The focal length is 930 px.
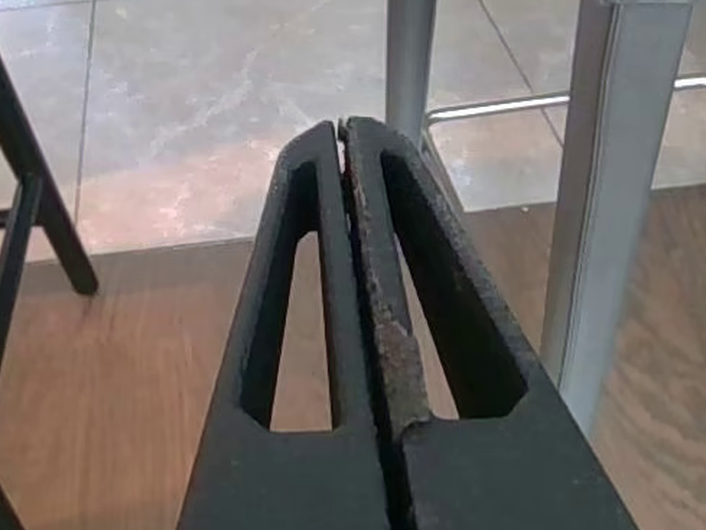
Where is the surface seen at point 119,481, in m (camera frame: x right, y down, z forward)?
(-0.219, 0.202, 0.874)

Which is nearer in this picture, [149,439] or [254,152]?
[149,439]

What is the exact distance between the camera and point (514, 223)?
1113 mm

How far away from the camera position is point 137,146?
1217mm

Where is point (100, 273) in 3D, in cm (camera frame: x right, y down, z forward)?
(-29.1, 1.1, 105.9)

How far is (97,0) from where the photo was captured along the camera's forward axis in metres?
1.498

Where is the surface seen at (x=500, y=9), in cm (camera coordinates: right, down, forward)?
(22.9, -39.9, 144.9)

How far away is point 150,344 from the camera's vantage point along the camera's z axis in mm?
987

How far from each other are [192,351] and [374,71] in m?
0.550

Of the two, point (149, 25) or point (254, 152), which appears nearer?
point (254, 152)

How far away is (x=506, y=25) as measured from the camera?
1.421 m

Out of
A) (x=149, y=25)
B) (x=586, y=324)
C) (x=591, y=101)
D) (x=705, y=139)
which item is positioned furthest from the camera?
(x=149, y=25)

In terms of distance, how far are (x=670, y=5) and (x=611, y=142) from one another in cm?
7.2

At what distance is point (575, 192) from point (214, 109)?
0.851 meters

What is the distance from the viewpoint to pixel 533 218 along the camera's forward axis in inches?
43.98

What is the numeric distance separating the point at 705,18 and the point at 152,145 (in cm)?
83.6

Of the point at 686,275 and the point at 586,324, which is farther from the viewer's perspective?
the point at 686,275

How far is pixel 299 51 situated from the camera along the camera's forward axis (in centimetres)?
137.7

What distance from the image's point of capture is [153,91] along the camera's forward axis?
4.297 ft

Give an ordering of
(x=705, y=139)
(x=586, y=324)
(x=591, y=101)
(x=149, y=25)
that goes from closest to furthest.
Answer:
1. (x=591, y=101)
2. (x=586, y=324)
3. (x=705, y=139)
4. (x=149, y=25)

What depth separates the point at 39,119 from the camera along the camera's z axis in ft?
4.165

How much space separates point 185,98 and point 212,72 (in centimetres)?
6.9

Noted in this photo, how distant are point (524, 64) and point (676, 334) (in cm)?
50.7
